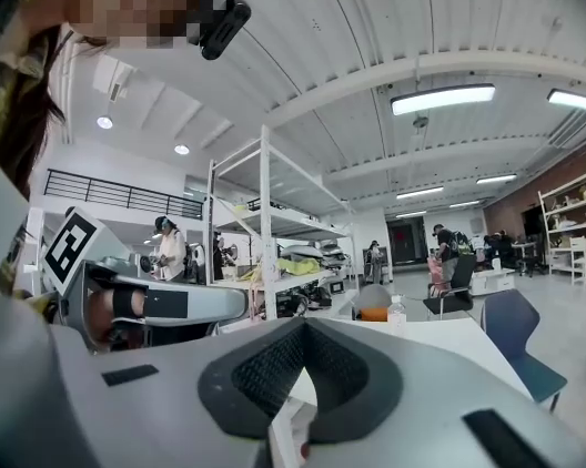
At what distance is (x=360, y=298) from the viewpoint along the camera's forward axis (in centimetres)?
159.6

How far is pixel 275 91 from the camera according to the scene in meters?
1.535

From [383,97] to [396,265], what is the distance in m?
5.560

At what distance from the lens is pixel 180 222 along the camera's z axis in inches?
238.64

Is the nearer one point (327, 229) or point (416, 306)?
point (327, 229)

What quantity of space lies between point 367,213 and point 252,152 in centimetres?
550.0

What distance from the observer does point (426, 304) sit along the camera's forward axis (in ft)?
5.227

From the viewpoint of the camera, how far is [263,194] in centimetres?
89.6

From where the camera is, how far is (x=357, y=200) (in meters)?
5.048

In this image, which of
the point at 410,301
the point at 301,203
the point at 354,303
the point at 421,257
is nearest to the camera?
the point at 354,303

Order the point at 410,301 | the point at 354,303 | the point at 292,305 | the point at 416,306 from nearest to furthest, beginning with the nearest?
the point at 292,305
the point at 354,303
the point at 416,306
the point at 410,301

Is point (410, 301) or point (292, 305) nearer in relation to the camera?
point (292, 305)

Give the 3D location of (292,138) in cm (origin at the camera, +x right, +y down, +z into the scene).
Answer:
(-2.3, -144.9, 233.5)

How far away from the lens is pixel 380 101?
157.4cm

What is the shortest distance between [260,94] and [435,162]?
11.913 ft

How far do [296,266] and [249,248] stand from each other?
141.66 inches

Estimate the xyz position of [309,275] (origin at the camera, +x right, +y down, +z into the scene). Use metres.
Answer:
(0.115, 0.302, 1.184)

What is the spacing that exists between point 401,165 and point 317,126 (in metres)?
1.837

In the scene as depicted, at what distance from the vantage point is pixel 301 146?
256.2 cm

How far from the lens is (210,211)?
1208mm

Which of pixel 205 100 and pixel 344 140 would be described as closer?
pixel 205 100

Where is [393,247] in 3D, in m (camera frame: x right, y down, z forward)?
(3.684, 0.504, 5.528)

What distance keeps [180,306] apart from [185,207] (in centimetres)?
777.3
